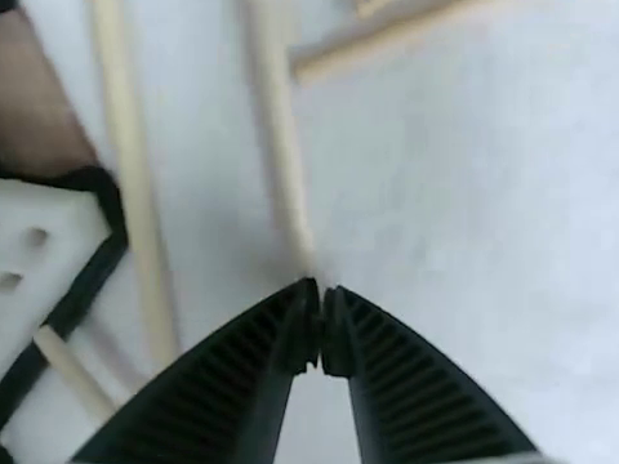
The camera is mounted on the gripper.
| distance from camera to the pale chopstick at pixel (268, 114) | 0.118 m |
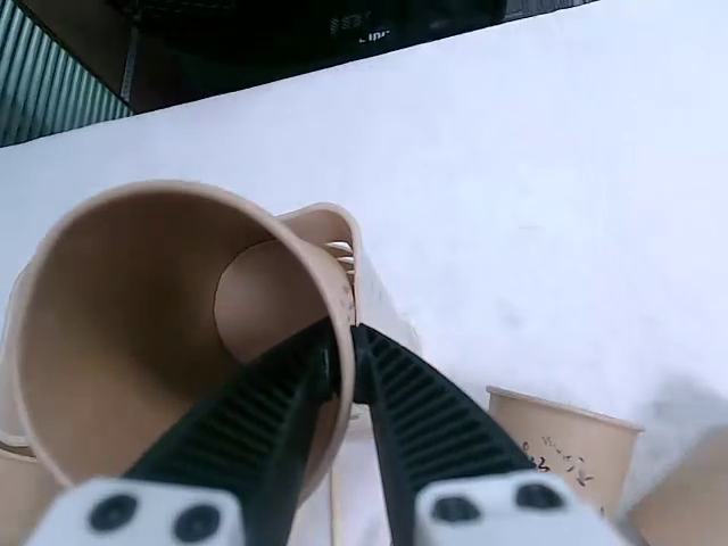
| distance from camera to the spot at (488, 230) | 0.353 m |
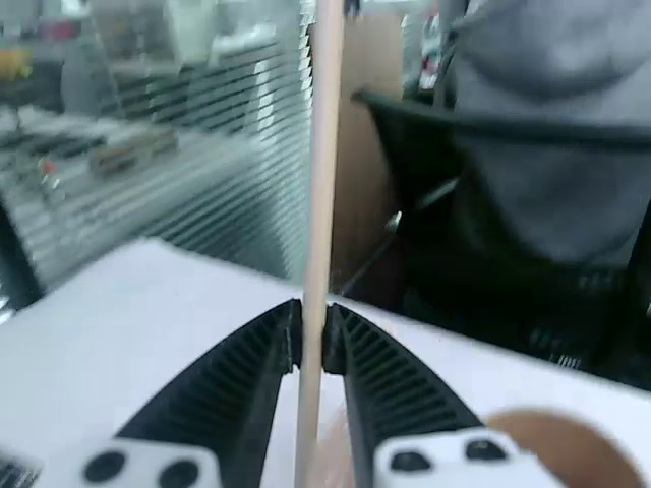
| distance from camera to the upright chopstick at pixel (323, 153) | 0.116 m |
